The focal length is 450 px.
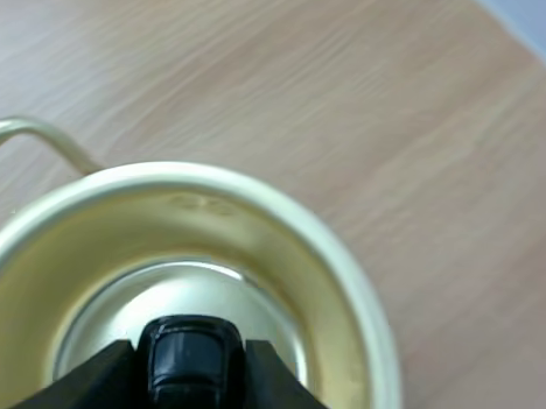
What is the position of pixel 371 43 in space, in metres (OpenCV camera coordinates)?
(0.061, -0.099, 0.292)

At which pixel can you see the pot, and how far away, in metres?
(159, 303), 0.204 metres

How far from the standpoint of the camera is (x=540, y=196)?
0.262 m

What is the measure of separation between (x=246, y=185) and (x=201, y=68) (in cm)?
13.0

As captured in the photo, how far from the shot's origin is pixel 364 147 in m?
0.265

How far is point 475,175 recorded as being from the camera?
0.264 meters

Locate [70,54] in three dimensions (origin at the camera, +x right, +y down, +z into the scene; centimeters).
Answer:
(-12.4, -9.2, 27.4)

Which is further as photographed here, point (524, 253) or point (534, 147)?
point (534, 147)

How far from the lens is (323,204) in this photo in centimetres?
25.1

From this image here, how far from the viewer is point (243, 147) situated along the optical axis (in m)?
0.260

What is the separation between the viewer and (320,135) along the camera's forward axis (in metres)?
0.266

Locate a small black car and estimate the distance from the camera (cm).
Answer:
[190, 387], 10.0 cm

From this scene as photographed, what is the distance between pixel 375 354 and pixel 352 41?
20.5 cm

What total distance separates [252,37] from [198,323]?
0.728 ft

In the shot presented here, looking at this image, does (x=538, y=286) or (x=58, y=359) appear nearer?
(x=58, y=359)

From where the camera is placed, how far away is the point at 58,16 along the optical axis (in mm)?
284

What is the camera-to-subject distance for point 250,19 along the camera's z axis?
292 millimetres

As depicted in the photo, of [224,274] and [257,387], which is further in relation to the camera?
[224,274]

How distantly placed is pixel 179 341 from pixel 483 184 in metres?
0.215
